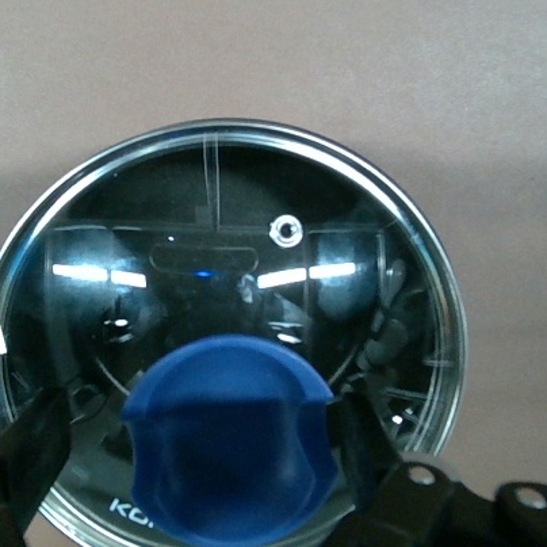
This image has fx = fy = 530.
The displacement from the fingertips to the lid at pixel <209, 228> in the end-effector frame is 0.000 m to the right, 0.061 m up and 0.018 m forward.
